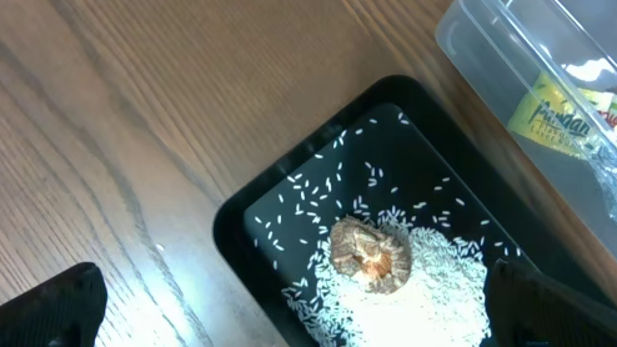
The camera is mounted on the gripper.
Relative to my fingers, the black tray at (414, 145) is on my right.
For the fingertips to be even with the black tray, the arm must advance 9 in.
